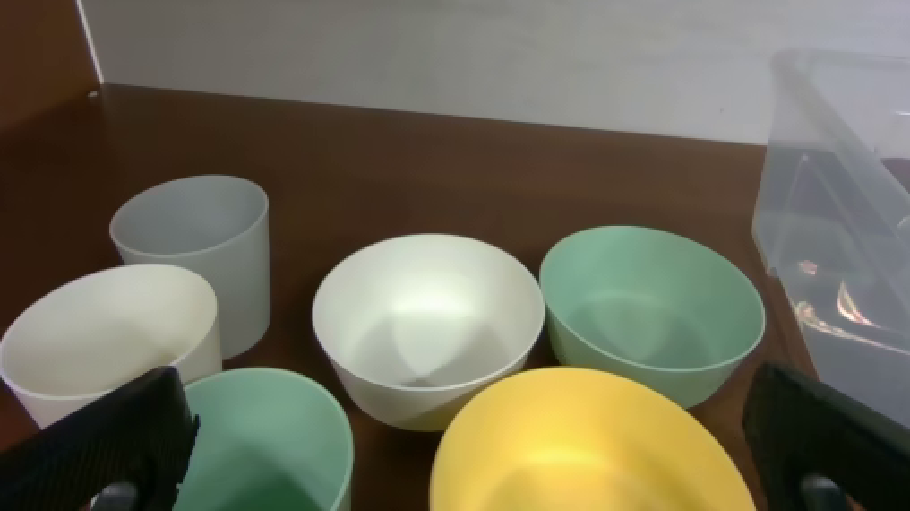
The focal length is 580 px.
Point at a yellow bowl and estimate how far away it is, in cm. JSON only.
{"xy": [566, 440], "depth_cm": 26.6}
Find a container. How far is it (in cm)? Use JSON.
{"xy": [427, 303], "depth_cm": 35.6}
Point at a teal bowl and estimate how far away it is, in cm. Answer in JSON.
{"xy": [654, 305], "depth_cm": 36.9}
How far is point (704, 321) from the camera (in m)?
0.34
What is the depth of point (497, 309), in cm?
34.2
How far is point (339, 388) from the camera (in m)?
0.31
